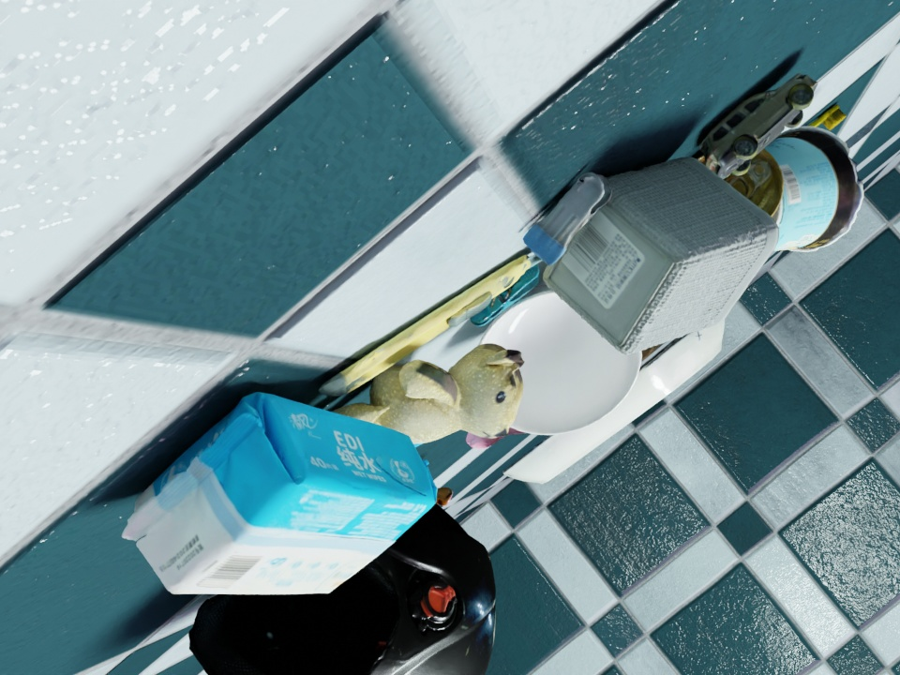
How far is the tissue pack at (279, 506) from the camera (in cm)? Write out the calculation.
Edge pixels: (138, 499), (436, 497)
Real span ~ 15.1 cm
Apparent span = sqrt((436 - 138)**2 + (499 - 497)**2) = 298 px
Focal length ~ 860 px
Depth = focal length * real span / apparent span = 860 * 15.1 / 298 = 43.6 cm
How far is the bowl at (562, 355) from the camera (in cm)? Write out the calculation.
Edge pixels: (489, 326), (609, 412)
Real span ~ 10.6 cm
Apparent span = sqrt((609 - 489)**2 + (412 - 326)**2) = 148 px
Depth = focal length * real span / apparent span = 860 * 10.6 / 148 = 61.6 cm
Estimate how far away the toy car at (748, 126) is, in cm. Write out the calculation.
Edge pixels: (702, 162), (814, 79)
Real span ~ 9.5 cm
Apparent span = sqrt((814 - 702)**2 + (162 - 79)**2) = 139 px
Depth = focal length * real span / apparent span = 860 * 9.5 / 139 = 58.8 cm
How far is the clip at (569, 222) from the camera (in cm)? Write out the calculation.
Edge pixels: (532, 253), (606, 179)
Real span ~ 5.8 cm
Apparent span = sqrt((606 - 532)**2 + (253 - 179)**2) = 105 px
Depth = focal length * real span / apparent span = 860 * 5.8 / 105 = 47.5 cm
